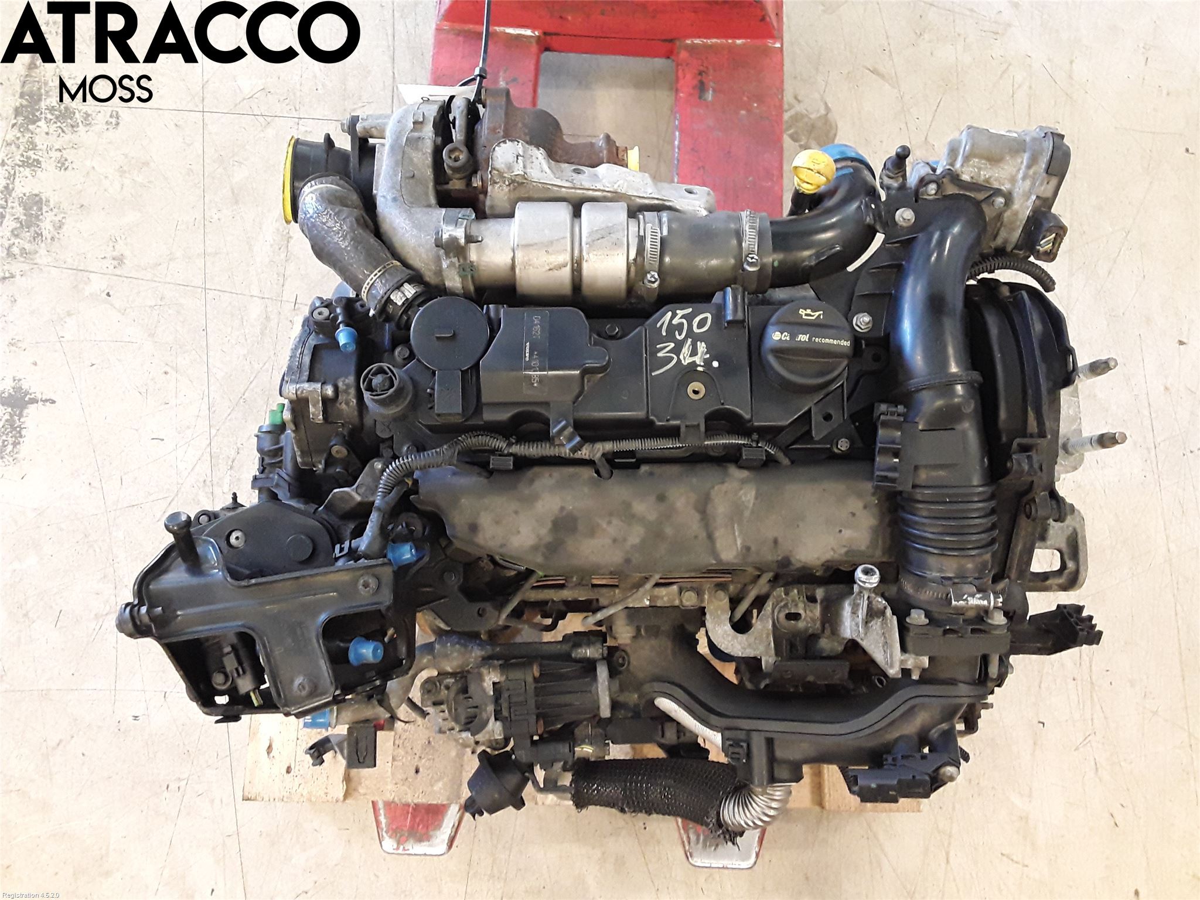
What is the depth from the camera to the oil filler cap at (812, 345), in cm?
69.8
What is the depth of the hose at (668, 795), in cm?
84.0
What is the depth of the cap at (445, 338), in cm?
70.4
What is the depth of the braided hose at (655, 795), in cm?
84.0
